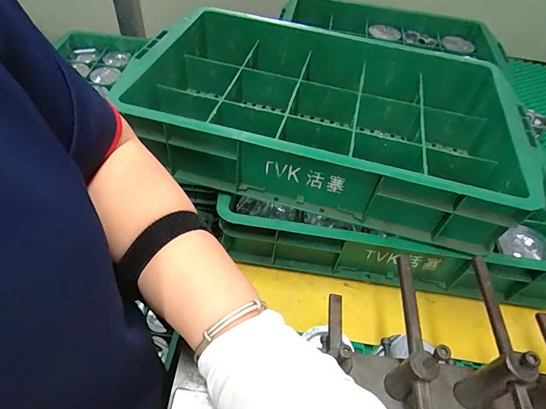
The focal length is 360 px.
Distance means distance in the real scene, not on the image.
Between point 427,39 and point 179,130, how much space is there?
825 millimetres

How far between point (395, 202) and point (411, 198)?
0.114 feet

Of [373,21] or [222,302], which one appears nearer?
[222,302]

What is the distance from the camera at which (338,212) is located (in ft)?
1.51

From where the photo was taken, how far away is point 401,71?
614 millimetres

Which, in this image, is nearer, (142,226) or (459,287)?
(142,226)

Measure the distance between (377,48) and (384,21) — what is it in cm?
44.1

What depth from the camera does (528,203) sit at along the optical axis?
0.37 meters

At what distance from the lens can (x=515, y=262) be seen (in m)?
0.45

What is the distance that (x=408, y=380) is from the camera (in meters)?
0.29

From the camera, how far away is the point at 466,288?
0.52 meters

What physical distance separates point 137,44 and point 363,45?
841 mm

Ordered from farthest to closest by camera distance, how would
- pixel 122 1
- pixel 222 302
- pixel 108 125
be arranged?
pixel 122 1 → pixel 108 125 → pixel 222 302

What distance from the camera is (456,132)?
553 mm

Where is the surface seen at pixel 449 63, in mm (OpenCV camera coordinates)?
(280, -224, 576)

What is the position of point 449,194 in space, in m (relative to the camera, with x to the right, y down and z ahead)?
(0.186, -0.011, 0.384)

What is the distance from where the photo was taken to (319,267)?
1.724ft

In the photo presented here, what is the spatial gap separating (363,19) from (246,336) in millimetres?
976

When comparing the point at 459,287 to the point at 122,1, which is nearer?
the point at 459,287

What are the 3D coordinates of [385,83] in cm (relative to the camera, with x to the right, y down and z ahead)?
(20.1, -21.7, 64.8)

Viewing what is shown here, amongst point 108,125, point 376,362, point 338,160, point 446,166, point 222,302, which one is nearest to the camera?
point 222,302

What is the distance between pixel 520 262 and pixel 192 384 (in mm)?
408

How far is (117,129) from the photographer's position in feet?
0.99
